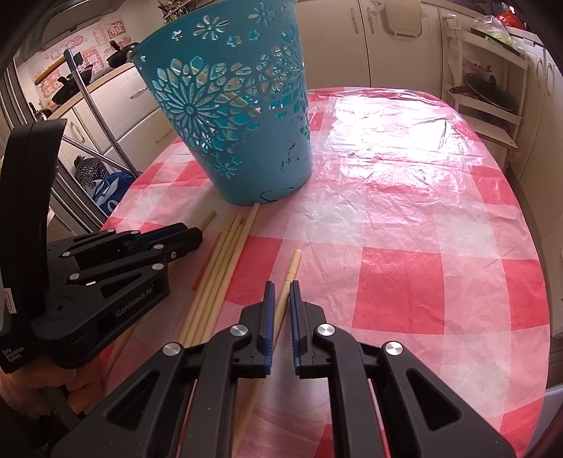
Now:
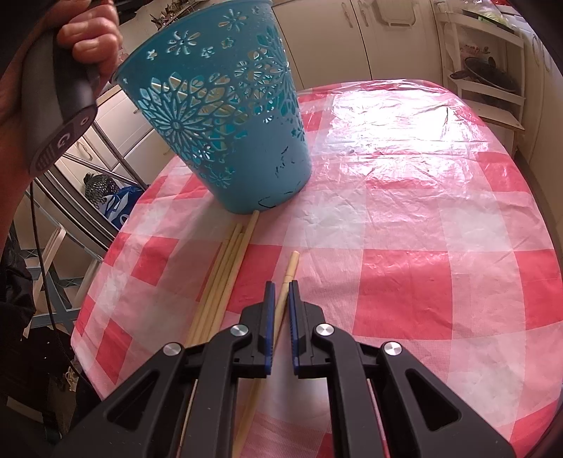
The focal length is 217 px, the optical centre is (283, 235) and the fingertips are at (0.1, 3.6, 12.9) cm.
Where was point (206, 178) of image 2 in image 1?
[210, 167]
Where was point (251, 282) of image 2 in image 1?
[250, 273]
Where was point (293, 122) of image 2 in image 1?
[302, 120]
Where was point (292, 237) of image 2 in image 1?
[293, 231]
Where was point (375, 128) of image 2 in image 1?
[375, 133]
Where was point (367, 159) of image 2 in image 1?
[367, 162]
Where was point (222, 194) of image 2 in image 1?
[224, 184]
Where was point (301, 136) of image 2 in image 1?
[307, 134]
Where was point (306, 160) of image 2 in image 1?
[309, 158]
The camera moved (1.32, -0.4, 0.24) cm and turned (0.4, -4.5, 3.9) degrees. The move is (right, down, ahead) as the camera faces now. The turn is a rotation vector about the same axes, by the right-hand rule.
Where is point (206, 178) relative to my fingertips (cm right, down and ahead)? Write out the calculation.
In image 1: (210, 167)
Lens distortion: small
Corrected for the turn = (210, 167) rotated by (-0.4, 4.5, -3.9) degrees = (224, 175)
Parallax in x = 224 - 206 = 18 px
Pixels from centre = 224 - 283 = -59 px
Depth = (focal length * move right - pixels from centre * move ahead) / parallax = (217 * 1.32 - (-59) * 0.24) / 18 = (286.44 - (-14.16)) / 18 = 300.6 / 18 = 16.7 cm
Right of the camera ≈ -6.3 cm
Down from the camera ≈ -4.7 cm
From the fingertips = (right, down, depth) - fingertips = (-6.3, -4.7, 16.7) - (0.1, 3.6, 12.9) = (-6.4, -8.3, 3.8) cm
Between the fingers? no
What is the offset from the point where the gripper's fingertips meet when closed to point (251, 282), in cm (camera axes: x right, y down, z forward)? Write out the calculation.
In image 1: (250, 273)
Lens distortion: small
Corrected for the turn = (250, 273) rotated by (-0.4, 4.5, -3.9) degrees = (270, 276)
Parallax in x = 270 - 251 = 19 px
Pixels from centre = 270 - 283 = -13 px
Depth = (focal length * move right - pixels from centre * move ahead) / parallax = (217 * 1.32 - (-13) * 0.24) / 19 = (286.44 - (-3.12)) / 19 = 289.56 / 19 = 15.2 cm
Right of the camera = (x - centre x) * depth / focal length = (251 - 283) * 15.2 / 217 = -2.2 cm
Down from the camera = (y - centre y) * depth / focal length = (282 - 235) * 15.2 / 217 = 3.3 cm
From the fingertips = (right, down, depth) - fingertips = (-2.2, 3.3, 15.2) - (0.1, 3.6, 12.9) = (-2.3, -0.3, 2.3) cm
Between the fingers? no
